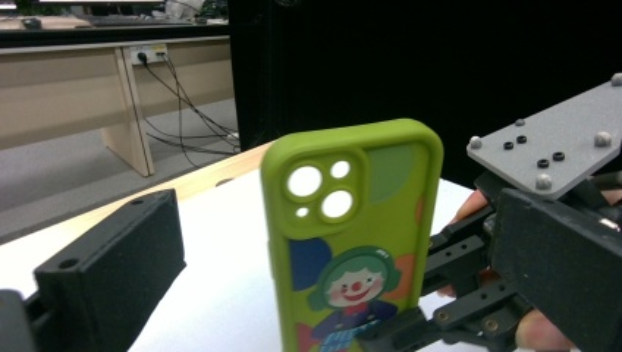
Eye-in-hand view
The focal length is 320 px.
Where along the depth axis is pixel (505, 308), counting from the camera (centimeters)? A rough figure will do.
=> 15
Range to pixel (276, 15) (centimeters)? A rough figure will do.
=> 136
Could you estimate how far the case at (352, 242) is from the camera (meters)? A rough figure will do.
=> 0.14
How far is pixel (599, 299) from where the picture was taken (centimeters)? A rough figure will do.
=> 7
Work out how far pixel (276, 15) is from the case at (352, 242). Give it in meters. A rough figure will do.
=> 1.43
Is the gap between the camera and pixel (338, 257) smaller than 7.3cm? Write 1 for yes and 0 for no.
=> 0
